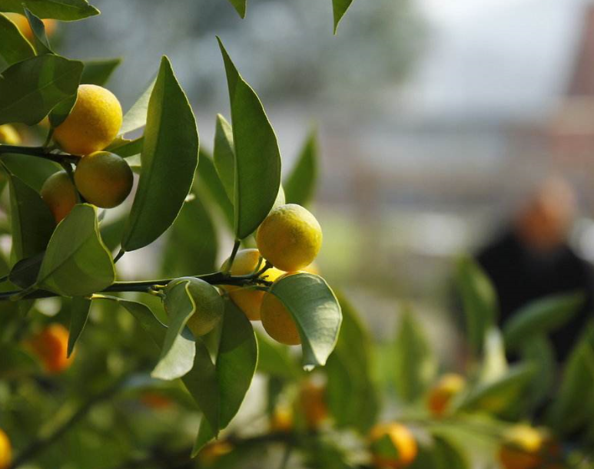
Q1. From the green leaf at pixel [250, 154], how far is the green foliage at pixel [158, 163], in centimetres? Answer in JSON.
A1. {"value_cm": 3.6}

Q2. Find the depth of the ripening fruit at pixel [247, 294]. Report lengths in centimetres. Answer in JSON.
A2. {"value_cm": 45.6}

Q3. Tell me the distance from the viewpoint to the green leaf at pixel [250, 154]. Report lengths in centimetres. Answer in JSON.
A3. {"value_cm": 44.6}

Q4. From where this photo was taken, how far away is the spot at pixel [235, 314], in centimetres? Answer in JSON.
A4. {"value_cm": 45.3}

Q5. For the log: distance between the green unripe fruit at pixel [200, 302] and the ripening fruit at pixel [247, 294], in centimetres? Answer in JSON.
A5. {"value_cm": 3.8}

